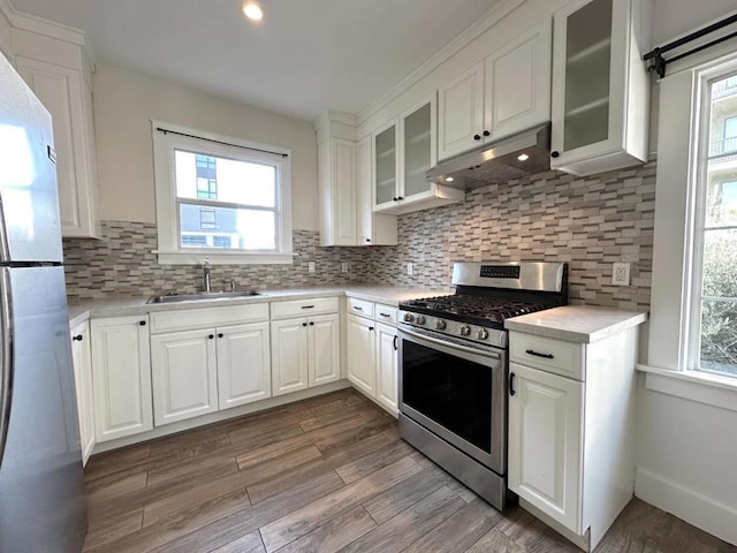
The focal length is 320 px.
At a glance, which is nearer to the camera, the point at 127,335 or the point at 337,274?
the point at 127,335

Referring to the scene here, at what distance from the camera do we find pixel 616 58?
4.50 feet

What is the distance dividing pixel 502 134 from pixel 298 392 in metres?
2.40

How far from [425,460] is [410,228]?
1.91m

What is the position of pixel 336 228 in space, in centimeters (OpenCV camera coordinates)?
(-31, -46, 307)

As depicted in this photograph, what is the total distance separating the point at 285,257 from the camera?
10.2 feet

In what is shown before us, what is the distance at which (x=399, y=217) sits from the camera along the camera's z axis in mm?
3139

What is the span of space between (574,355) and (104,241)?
3008 millimetres

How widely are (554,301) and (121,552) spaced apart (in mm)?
2361

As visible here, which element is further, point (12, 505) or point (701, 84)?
point (701, 84)

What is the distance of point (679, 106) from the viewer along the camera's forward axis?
4.57 ft

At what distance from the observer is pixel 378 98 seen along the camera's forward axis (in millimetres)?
2729

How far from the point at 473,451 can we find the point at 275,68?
277 centimetres

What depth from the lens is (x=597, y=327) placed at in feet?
4.11

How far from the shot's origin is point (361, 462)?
73.5 inches

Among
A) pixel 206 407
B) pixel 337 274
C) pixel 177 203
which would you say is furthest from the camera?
pixel 337 274

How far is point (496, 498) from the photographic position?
1.51 meters

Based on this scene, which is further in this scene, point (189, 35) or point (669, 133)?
point (189, 35)

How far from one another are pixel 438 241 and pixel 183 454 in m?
2.34

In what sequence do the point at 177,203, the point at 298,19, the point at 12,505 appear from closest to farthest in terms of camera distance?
the point at 12,505 → the point at 298,19 → the point at 177,203

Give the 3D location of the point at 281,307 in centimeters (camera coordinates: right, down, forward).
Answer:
(-68, 24, 248)

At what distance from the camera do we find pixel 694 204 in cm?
141

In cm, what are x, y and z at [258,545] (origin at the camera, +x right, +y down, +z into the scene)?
(-46, 113, 133)
